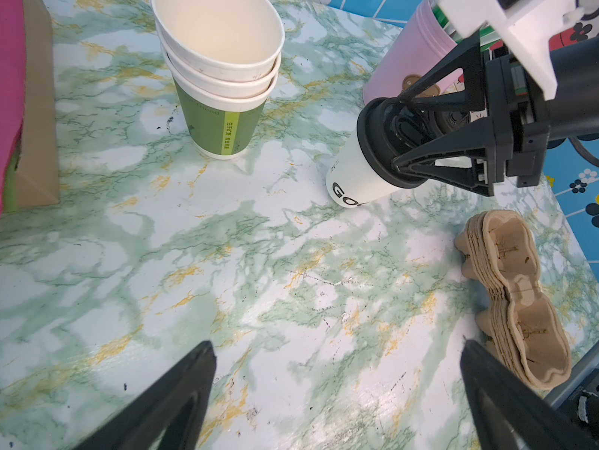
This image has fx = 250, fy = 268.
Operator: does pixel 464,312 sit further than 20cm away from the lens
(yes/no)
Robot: yes
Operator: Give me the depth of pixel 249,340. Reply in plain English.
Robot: That's 26.1cm.
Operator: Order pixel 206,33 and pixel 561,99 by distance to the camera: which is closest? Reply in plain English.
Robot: Pixel 561,99 is nearer.
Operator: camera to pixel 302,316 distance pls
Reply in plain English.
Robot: Roughly 28.2cm.
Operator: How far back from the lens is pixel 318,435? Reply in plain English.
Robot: 25.4cm from the camera.
